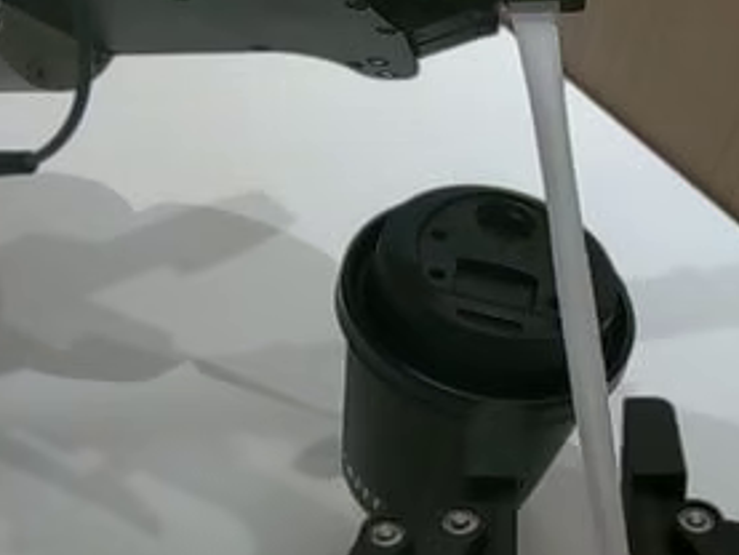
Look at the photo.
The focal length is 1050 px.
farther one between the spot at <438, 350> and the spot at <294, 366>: spot at <294, 366>
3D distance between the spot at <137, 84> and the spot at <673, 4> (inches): 10.6
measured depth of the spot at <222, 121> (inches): 19.7
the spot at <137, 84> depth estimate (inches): 20.2
